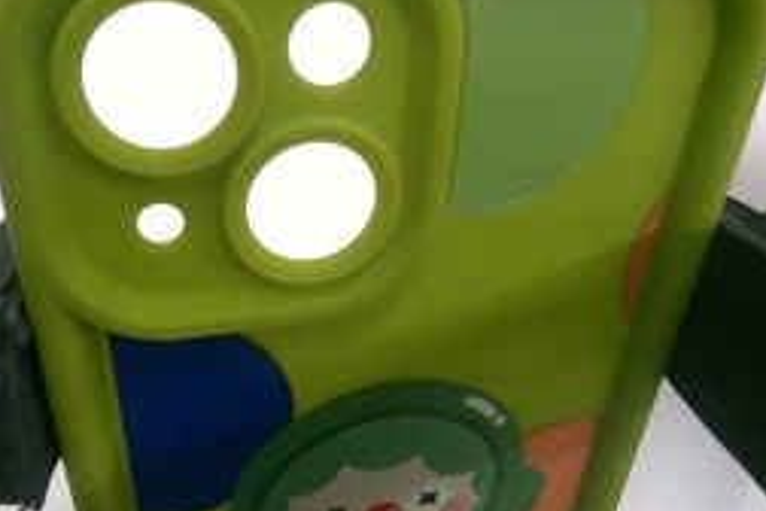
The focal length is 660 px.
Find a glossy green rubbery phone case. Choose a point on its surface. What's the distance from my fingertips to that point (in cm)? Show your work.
Where the fingertips would meet: at (360, 215), depth ≈ 11.2 cm
Glossy green rubbery phone case: at (366, 406), depth ≈ 7.2 cm
Forward = object depth - fingertip depth = 7.2 - 11.2 = -4.0 cm
Right of the fingertips ≈ -0.3 cm
Down from the fingertips ≈ 2.0 cm
Straight-line distance = sqrt(forward^2 + right^2 + down^2) = sqrt((-4.0)^2 + (-0.3)^2 + 2.0^2) = 4.5 cm
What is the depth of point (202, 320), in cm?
6.2
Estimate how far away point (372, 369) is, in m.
0.070
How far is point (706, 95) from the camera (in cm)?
6.3
